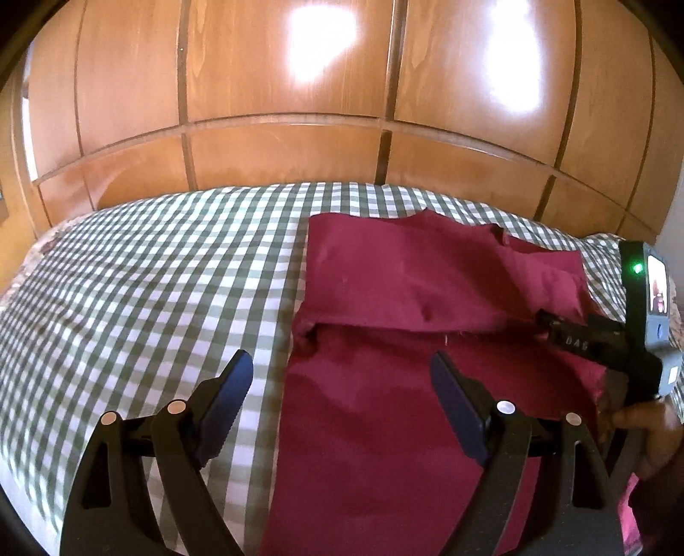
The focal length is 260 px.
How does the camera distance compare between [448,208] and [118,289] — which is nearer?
[118,289]

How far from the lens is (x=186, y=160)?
42.4 centimetres

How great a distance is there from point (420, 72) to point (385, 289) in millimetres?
380

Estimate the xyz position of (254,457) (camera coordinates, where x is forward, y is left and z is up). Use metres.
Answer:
(0.140, 0.056, -0.113)

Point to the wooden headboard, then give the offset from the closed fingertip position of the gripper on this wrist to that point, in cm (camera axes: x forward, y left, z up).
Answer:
(299, 85), offset (21.5, 6.7, 36.7)

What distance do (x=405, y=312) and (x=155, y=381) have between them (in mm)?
218

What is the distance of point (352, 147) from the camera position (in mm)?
421

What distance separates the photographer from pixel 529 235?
0.38 metres

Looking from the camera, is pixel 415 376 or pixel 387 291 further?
pixel 387 291

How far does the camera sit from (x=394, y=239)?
0.936 ft

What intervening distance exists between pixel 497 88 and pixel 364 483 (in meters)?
0.57

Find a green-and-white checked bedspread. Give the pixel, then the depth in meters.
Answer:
[141,273], 0.264 meters

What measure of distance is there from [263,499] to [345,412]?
82mm

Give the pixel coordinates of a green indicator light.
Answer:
(638, 268)

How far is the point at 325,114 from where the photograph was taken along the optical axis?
15.10 inches

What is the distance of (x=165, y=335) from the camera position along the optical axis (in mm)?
205

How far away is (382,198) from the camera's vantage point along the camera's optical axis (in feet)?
1.33

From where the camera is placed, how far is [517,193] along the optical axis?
445 mm

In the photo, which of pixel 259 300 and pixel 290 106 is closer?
pixel 259 300

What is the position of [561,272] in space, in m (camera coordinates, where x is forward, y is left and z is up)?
(0.269, -0.306, 0.016)
